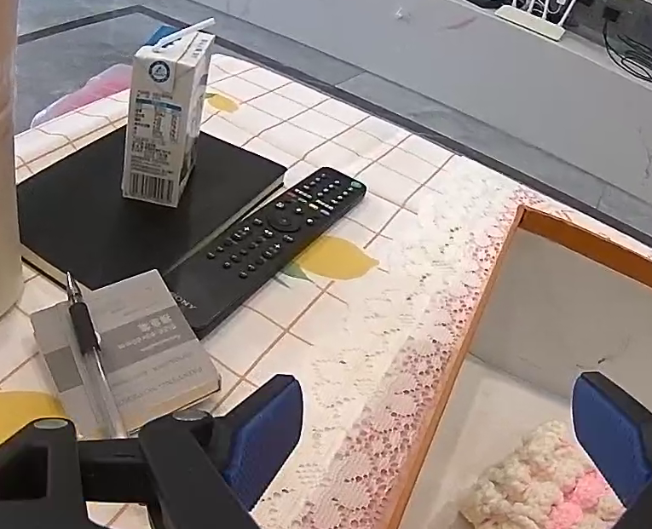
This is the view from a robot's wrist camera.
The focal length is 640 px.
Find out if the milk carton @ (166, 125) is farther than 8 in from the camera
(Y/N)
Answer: Y.
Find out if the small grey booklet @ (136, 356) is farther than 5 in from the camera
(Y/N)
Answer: Y.
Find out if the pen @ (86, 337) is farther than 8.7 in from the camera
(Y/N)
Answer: Y.
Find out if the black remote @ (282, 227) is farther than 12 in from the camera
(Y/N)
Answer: Y.
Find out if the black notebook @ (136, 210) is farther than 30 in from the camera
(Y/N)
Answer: N.
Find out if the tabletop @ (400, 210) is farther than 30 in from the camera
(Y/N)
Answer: N.
